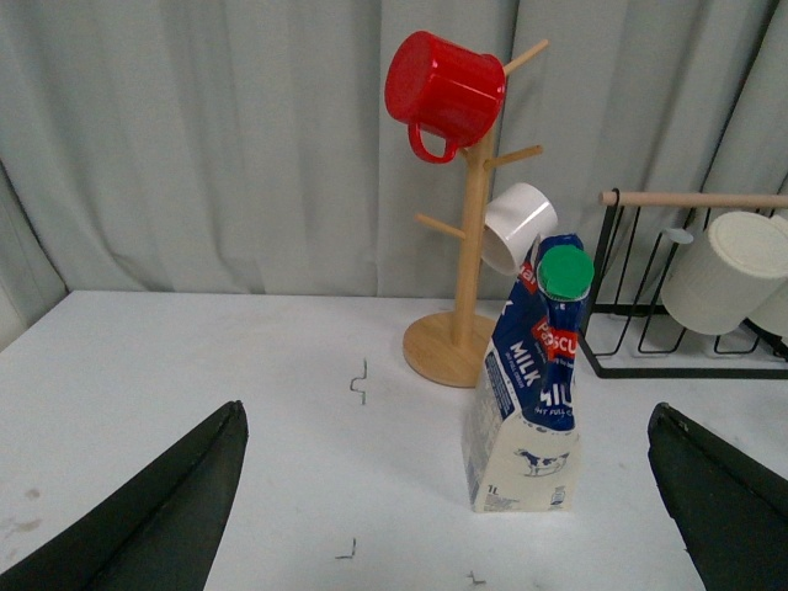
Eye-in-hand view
As seen in the frame, should the green cap at pixel (564, 267) be carried up or down to reach the cup?
A. down B. up

B

To be centred horizontally in the shot, must the green cap at pixel (564, 267) move to the right or to the left?
A. right B. left

B

From the camera's view, to reach the cup, which way must the green cap at pixel (564, 267) travel horizontally?
A. right B. left

B

In the photo, does the milk carton at pixel (521, 437) sit to the right or to the left of the fingertips?
A. right B. left

A

Will moving the gripper forward by 39 cm overshoot the cup at the fingertips?
A. No B. Yes

B

